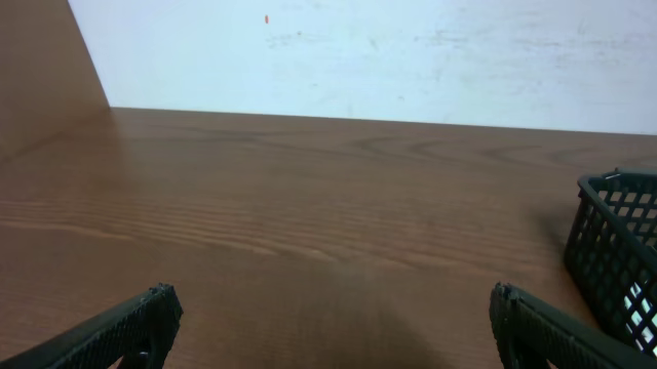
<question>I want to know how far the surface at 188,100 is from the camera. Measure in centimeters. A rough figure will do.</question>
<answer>approx. 63cm</answer>
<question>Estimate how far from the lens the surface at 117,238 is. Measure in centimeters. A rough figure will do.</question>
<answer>approx. 35cm</answer>
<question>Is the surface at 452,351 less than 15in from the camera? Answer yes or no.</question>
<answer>yes</answer>
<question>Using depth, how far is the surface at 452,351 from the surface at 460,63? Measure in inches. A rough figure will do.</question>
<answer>approx. 17in</answer>
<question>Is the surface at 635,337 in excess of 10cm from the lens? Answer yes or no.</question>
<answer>yes</answer>
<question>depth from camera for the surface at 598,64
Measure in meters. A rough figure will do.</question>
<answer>approx. 0.51m</answer>
